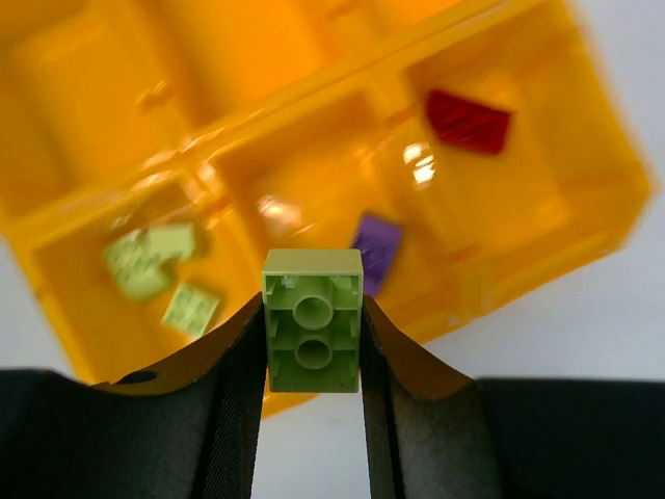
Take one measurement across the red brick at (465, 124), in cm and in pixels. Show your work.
Actual size: about 3.2 cm
Edges: (458, 146), (473, 101)
Size in the image = sqrt((473 - 458)^2 + (146 - 101)^2) = 47 px
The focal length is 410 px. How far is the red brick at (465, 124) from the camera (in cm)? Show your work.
Depth = focal length * actual size / size in the image = 410 * 3.2 / 47 = 27.9 cm
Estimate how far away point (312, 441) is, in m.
0.323
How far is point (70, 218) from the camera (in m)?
0.235
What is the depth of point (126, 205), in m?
0.238
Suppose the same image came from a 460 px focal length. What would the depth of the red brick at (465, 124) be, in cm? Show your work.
Depth = focal length * actual size / size in the image = 460 * 3.2 / 47 = 31.3 cm
